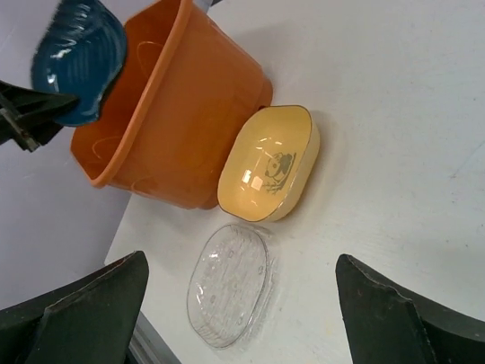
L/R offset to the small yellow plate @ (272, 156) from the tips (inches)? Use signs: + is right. 1.0
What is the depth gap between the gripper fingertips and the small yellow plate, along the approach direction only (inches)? 10.7
